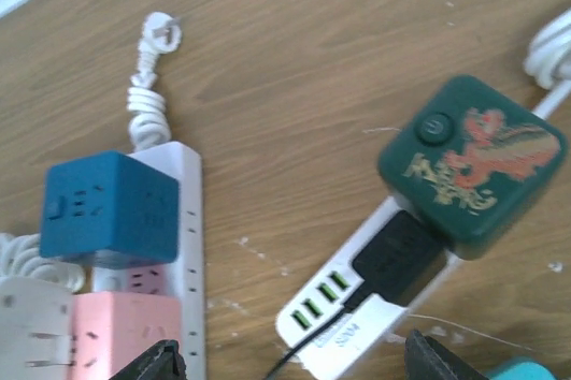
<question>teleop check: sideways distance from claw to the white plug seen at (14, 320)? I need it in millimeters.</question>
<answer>left 128</answer>
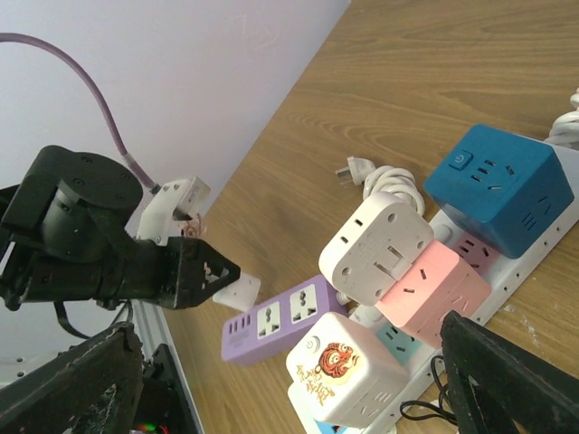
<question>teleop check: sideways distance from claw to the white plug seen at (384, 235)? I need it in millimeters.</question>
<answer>right 53</answer>
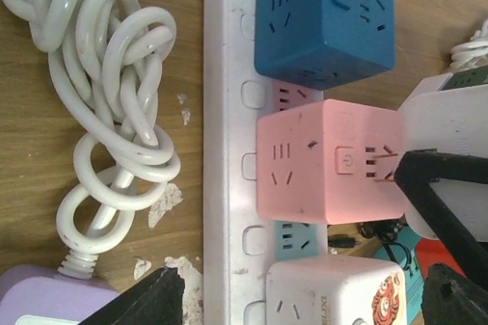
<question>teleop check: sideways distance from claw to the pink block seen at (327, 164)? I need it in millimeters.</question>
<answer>right 12</answer>
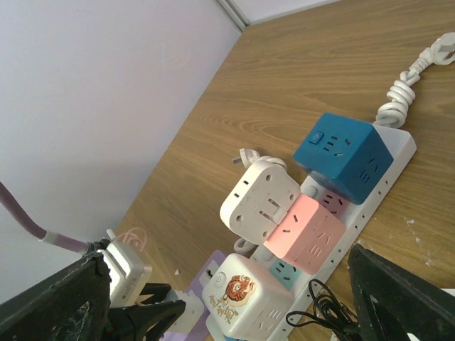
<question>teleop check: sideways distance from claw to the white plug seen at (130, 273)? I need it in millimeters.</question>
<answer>left 78</answer>
